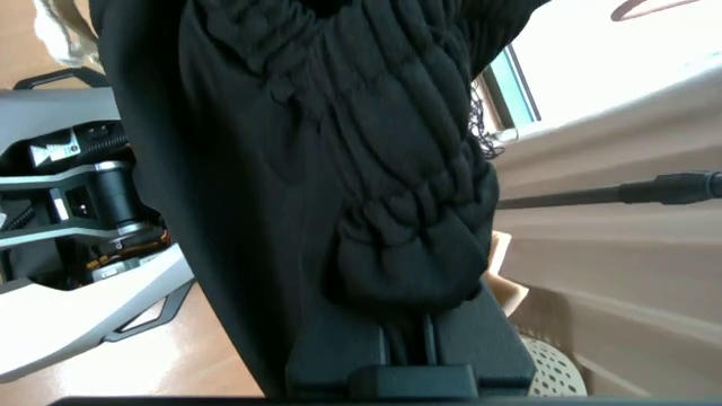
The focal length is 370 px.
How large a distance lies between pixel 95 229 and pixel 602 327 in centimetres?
110.6

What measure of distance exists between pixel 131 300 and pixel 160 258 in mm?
98

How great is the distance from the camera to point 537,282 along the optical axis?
3.149ft

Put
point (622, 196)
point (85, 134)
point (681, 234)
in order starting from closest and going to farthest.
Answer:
point (622, 196), point (681, 234), point (85, 134)

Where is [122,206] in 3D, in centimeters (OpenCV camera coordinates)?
(-52.7, 0.7, 79.8)

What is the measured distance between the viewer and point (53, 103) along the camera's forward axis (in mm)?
726

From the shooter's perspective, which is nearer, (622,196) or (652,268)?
(622,196)

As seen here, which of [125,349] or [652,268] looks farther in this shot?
[125,349]

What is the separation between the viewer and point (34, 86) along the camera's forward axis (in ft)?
2.423

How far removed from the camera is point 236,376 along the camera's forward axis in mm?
1029

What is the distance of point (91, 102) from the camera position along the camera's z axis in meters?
0.758

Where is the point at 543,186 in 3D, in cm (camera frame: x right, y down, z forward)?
(42.3, -3.9, 83.5)

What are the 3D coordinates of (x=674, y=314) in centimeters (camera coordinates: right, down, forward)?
(53.7, 18.9, 61.3)

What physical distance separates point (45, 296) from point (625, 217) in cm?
110.5

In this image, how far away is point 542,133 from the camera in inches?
29.66

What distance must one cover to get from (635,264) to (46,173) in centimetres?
117.6

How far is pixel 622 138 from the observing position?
591 mm

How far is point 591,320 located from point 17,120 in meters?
1.288

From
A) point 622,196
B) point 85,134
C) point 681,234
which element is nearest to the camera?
point 622,196

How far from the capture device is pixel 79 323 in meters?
0.700

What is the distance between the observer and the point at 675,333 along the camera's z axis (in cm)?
63.6

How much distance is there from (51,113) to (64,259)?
1.106 ft

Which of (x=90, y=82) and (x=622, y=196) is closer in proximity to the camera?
(x=622, y=196)
